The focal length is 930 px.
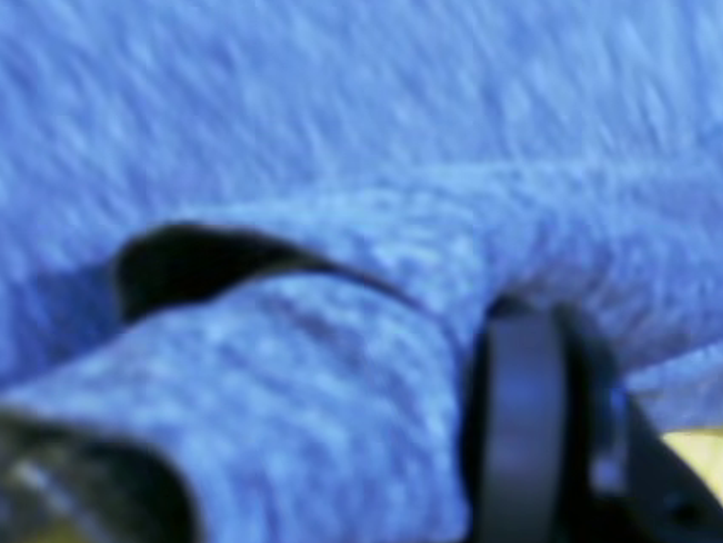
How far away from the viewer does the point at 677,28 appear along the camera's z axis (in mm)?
207

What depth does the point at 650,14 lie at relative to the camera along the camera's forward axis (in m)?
0.202

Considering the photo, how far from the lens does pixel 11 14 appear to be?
0.475 ft

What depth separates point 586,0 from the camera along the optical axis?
193 mm

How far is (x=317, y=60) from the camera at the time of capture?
168 millimetres

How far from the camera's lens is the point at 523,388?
9.1cm

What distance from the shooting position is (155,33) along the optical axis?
154 millimetres

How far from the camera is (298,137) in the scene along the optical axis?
166mm
